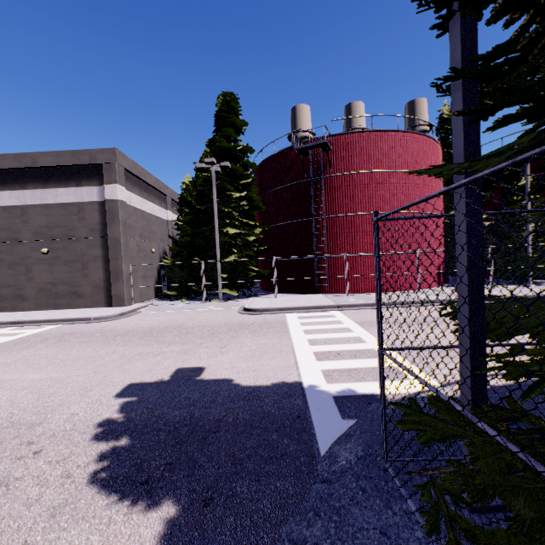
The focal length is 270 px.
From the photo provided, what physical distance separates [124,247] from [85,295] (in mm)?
4416

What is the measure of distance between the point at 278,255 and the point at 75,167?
53.4 feet

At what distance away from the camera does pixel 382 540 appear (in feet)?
8.31

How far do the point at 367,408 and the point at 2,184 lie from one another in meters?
26.3

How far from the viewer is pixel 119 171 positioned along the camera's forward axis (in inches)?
749

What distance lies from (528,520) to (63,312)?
22.0m

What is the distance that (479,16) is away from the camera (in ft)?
9.46

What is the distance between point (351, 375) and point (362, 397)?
1023 mm

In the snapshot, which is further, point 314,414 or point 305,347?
point 305,347

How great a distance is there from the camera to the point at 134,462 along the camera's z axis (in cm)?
388

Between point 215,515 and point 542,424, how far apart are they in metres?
3.15

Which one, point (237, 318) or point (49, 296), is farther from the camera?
point (49, 296)

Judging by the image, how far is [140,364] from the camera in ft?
25.9

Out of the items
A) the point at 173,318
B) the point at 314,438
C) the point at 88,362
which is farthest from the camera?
the point at 173,318

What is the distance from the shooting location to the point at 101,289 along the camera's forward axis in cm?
1922

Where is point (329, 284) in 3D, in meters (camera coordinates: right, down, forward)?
(4.53, 0.97, 21.45)

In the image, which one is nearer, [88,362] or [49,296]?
[88,362]

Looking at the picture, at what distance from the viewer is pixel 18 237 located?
19125mm

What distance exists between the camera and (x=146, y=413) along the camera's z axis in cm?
520

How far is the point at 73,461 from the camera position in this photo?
398 centimetres

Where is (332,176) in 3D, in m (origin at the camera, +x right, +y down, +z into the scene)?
(4.62, -7.38, 20.98)

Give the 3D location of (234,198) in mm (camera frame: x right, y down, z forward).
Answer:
(-3085, -5998, 22188)

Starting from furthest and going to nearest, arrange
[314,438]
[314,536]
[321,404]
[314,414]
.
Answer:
[321,404], [314,414], [314,438], [314,536]
